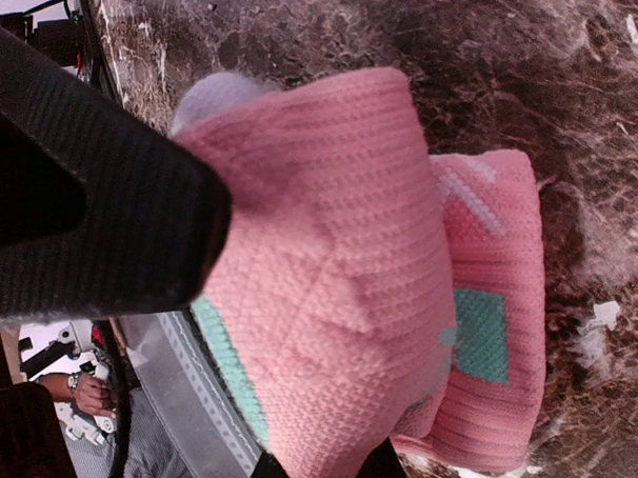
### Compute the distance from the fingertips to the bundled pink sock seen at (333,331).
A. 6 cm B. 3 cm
A. 6 cm

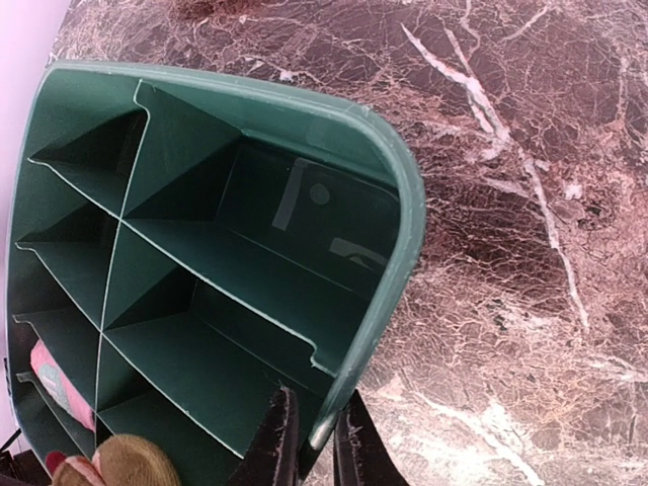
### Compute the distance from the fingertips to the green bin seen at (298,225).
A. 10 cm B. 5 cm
A. 10 cm

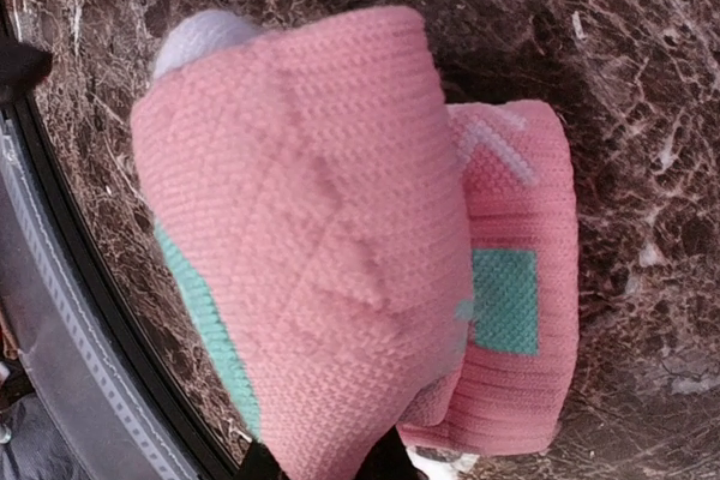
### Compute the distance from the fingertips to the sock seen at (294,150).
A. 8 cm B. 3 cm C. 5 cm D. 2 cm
A. 8 cm

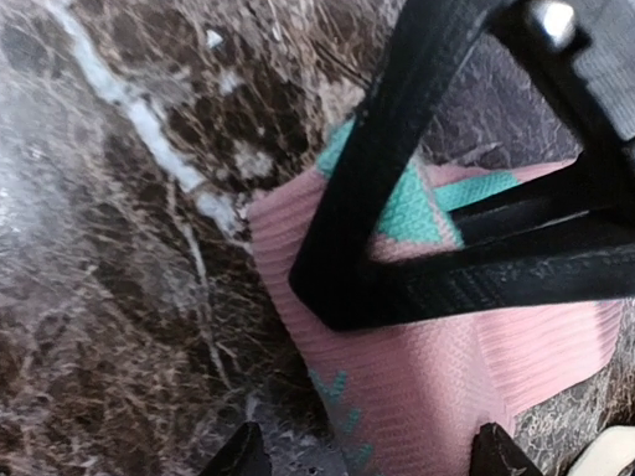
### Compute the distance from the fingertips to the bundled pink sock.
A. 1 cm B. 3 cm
B. 3 cm

